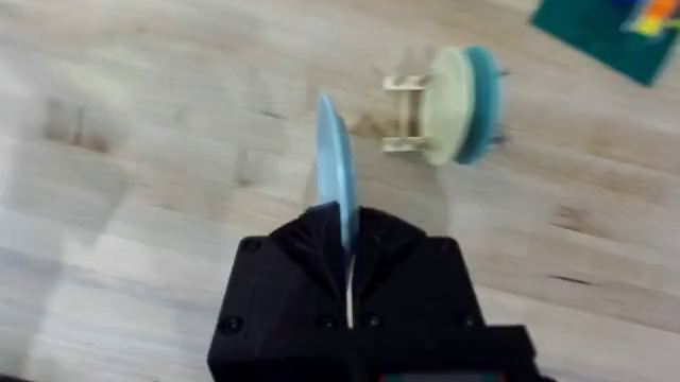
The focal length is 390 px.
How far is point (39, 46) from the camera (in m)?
0.439
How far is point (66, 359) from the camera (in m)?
0.464
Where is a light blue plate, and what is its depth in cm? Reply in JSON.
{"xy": [485, 122], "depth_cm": 34.0}
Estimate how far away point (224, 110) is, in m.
0.446
